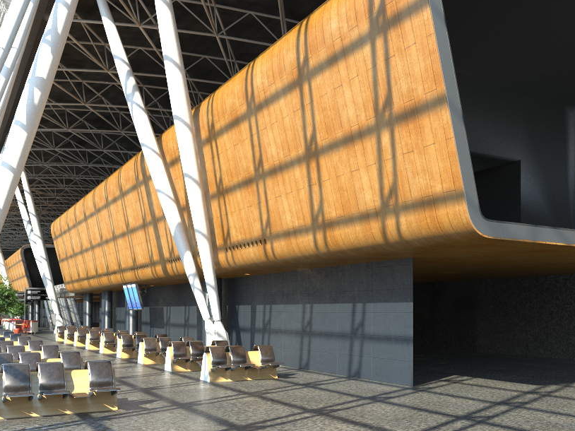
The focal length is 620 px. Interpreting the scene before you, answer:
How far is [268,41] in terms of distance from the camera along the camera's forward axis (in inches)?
1547

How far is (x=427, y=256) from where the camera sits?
14.2 meters

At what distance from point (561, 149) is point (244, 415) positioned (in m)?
15.6

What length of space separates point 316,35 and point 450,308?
17.8 m

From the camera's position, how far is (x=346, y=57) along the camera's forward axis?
12.8 meters

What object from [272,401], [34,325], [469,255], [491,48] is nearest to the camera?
[272,401]

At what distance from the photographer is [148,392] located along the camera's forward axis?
13.2 meters

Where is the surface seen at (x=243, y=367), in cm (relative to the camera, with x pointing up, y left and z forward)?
(-389, 114, 1569)

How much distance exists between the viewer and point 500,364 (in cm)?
1988

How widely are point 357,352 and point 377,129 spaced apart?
651 cm

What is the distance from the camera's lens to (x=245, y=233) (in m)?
18.1

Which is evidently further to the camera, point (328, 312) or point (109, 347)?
point (109, 347)

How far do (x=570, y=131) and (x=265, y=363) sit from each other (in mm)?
13294

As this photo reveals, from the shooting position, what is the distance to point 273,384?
14.7m

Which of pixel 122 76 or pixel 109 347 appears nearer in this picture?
pixel 122 76

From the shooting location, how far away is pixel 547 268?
17.8m

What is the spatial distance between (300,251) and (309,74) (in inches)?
168

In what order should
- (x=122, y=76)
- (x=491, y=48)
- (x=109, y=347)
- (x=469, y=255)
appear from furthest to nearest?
1. (x=109, y=347)
2. (x=122, y=76)
3. (x=491, y=48)
4. (x=469, y=255)

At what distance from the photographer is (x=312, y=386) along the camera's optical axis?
46.4ft

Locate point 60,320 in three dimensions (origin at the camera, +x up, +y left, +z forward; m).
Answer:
(-8.24, 17.83, 49.02)

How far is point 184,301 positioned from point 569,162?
1703 cm

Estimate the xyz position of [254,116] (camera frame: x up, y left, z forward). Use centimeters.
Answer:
(250, 83, 1645)

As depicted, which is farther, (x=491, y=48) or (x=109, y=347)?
(x=109, y=347)
